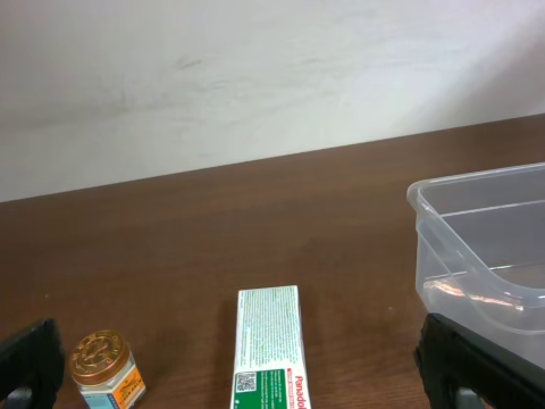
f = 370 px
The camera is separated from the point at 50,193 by sixty-one centimetres.
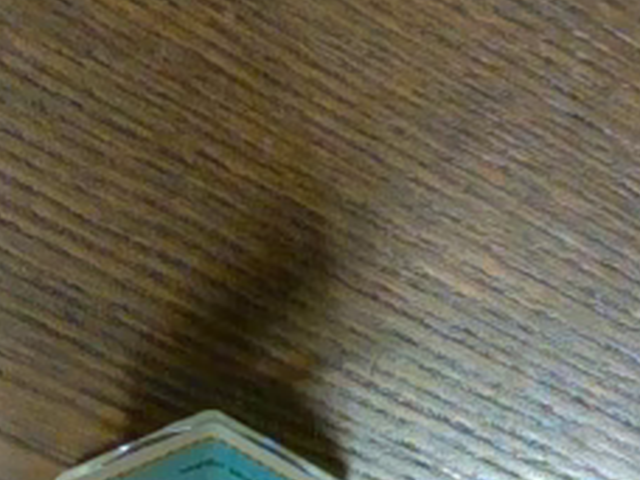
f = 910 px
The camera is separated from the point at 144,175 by ten centimetres.
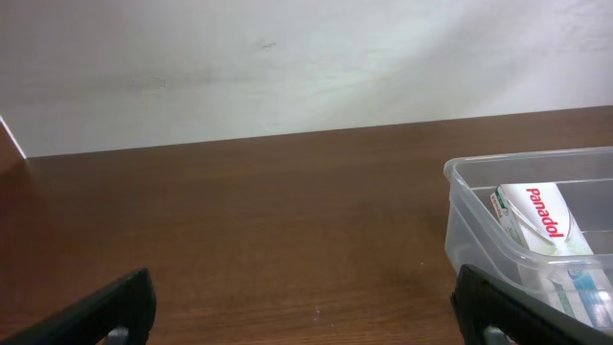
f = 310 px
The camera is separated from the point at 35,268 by thirty-five centimetres.
